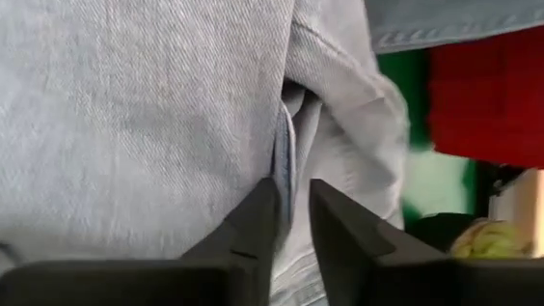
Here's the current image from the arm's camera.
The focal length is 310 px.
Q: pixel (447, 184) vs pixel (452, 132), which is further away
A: Pixel (447, 184)
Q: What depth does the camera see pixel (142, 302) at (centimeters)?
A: 3 centimetres
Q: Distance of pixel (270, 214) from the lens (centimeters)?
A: 8 centimetres
